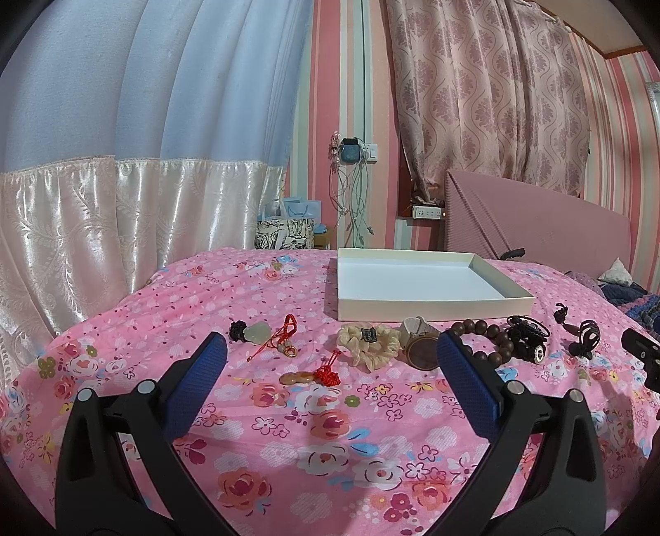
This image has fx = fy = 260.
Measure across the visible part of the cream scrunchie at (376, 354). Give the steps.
Physical size ≈ 6.7 cm
Opposite edges: (336, 343), (399, 350)
Size in the image = √((399 − 336)² + (350 − 343)²) = 63 px
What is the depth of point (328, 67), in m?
1.02
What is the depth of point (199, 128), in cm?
47.6
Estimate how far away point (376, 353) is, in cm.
25.0
